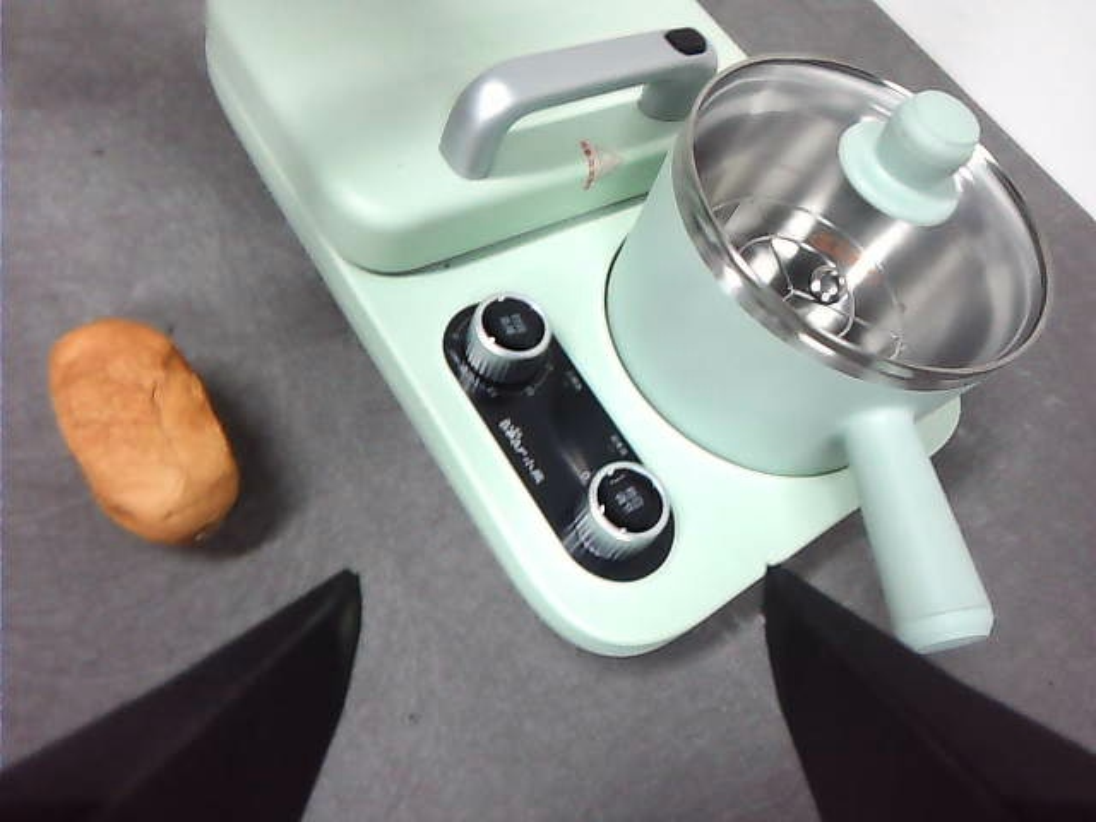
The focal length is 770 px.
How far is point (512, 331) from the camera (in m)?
0.313
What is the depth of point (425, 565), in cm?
33.4
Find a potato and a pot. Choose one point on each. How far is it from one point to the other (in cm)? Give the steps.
Potato: at (142, 432), depth: about 28.2 cm
Pot: at (831, 264), depth: about 35.8 cm
Offset in the image plane: about 28.7 cm
Depth offset = 35.8 - 28.2 = 7.6 cm
Distance = sqrt(offset in the image plane^2 + depth offset^2) = sqrt(28.7^2 + 7.6^2) = 29.7 cm
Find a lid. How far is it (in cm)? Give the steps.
Position in the image: (918, 266)
Edges: (673, 170), (1047, 276)
Apparent span = sqrt((1047 - 673)^2 + (276 - 170)^2) = 389 px
True span: about 15.6 cm
Depth = focal length * true span / apparent span = 770 * 15.6 / 389 = 30.9 cm
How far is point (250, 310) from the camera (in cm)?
37.0
